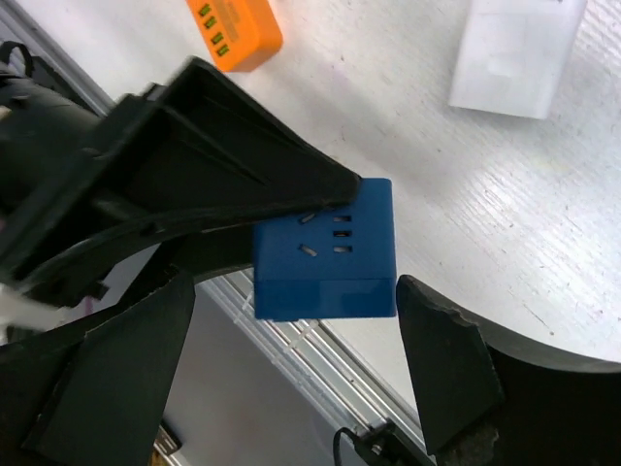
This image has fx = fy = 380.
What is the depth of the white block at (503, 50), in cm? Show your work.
Real span ≈ 5.3 cm
Opposite edges: (460, 43), (566, 61)
Span in pixels = √((566 − 460)² + (61 − 43)²) = 108 px
Depth = focal length × real span ÷ span in pixels = 380 × 5.3 ÷ 108 = 18.6 cm
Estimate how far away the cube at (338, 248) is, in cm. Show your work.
Real span ≈ 5.7 cm
Opposite edges: (254, 253), (394, 246)
Span in pixels = √((394 − 254)² + (253 − 246)²) = 140 px
Depth = focal length × real span ÷ span in pixels = 380 × 5.7 ÷ 140 = 15.5 cm
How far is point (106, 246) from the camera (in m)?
0.12
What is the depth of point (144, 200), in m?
0.14
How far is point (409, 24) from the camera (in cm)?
24.4
